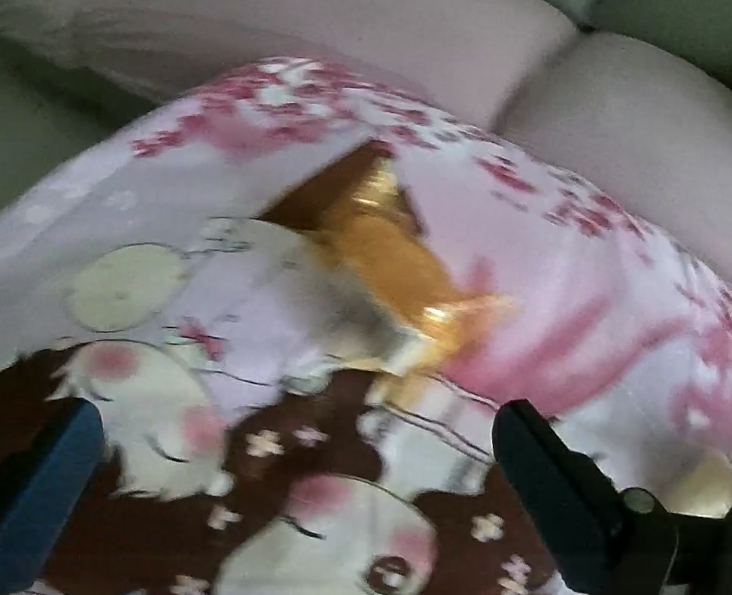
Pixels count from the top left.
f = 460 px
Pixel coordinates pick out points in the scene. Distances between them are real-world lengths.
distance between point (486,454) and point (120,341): 190 millimetres
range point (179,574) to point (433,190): 266 millimetres
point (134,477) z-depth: 180 millimetres
